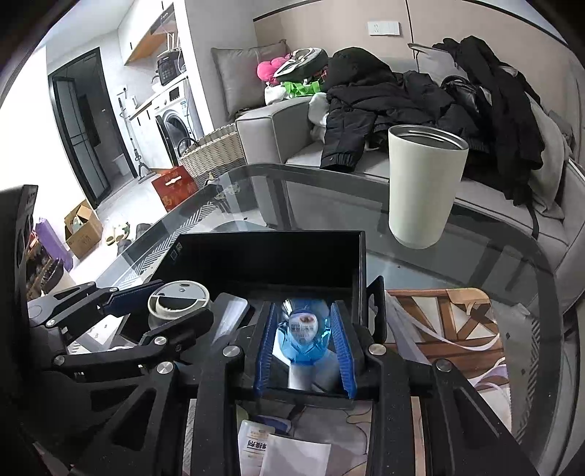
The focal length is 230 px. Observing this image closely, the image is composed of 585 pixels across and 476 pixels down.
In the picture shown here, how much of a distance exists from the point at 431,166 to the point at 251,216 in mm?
279

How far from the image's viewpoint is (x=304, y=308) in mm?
116

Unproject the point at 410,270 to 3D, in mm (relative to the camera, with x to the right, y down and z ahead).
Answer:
(115, 18, 221)

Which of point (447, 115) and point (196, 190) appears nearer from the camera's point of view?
point (447, 115)

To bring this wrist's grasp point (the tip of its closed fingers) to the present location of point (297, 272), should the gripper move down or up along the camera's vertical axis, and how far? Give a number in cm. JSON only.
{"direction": "up", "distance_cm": 2.0}

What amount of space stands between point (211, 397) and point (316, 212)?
31.0 centimetres

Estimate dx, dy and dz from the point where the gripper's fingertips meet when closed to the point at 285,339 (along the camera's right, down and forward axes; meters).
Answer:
(-0.010, 0.009, -0.016)

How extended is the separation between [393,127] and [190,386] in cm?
25.4

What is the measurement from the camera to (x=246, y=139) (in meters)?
0.708

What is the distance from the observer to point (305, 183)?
41.5 cm

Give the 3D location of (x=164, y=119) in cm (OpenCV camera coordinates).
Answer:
(-99.3, -96.6, 116.2)

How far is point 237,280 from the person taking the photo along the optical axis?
0.226 meters

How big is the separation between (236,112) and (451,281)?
138.4cm

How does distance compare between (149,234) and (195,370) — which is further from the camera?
(149,234)

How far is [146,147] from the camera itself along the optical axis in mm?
1916

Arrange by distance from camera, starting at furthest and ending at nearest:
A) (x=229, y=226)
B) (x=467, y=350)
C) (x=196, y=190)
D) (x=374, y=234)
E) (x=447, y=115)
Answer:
1. (x=196, y=190)
2. (x=447, y=115)
3. (x=229, y=226)
4. (x=374, y=234)
5. (x=467, y=350)

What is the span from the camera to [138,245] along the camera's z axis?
1.140 ft

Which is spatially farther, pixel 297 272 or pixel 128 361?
pixel 297 272

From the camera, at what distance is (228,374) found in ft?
0.220

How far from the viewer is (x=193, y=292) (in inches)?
6.06

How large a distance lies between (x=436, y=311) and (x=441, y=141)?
6.88 inches

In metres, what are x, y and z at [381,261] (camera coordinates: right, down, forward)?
(0.087, 0.009, 0.236)

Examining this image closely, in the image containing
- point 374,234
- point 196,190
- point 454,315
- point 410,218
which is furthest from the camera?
point 196,190

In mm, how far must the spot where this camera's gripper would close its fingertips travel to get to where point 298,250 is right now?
67

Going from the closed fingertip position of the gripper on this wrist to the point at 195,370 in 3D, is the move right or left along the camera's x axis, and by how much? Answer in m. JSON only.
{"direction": "left", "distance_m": 0.041}

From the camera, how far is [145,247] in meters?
0.341

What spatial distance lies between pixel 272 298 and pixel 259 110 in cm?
78.8
